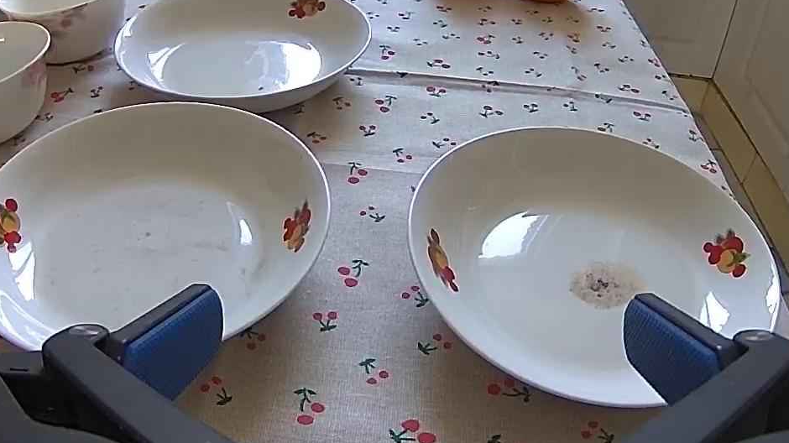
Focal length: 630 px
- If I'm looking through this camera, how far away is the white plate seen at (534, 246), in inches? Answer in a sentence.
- The white plate seen at (534, 246) is at a depth of 12.1in.
